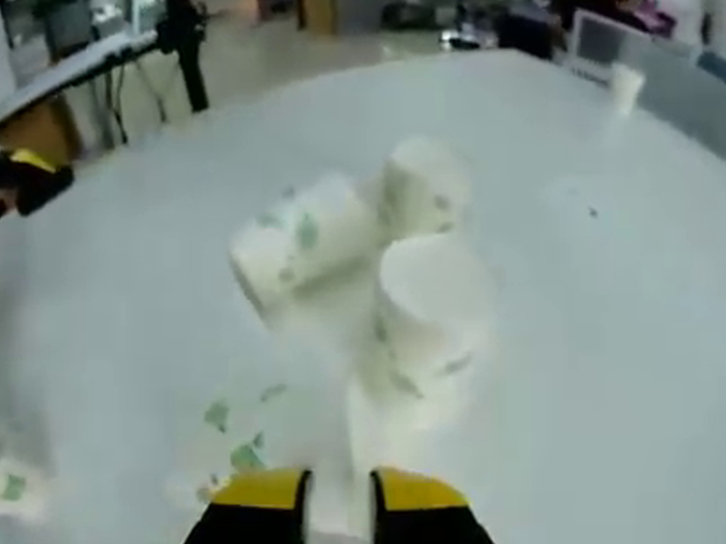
Relative to the camera, pixel (x=153, y=331) sits at a depth of 235 millimeters.
Relative to the camera, pixel (x=331, y=395) sits at a depth of 204 millimeters.
Seen from the camera, pixel (x=243, y=22) lies further off than pixel (x=119, y=428) by about 4396 millimeters.
From where the picture was taken, pixel (x=220, y=22) is about 4450 millimeters away.
Along the camera's viewing axis, pixel (x=42, y=342) is 226 millimeters out.
The vector from pixel (x=220, y=22) to pixel (x=42, y=342) has a length of 5930 millimeters.
Pixel (x=340, y=404) is at a depth of 200 millimeters.
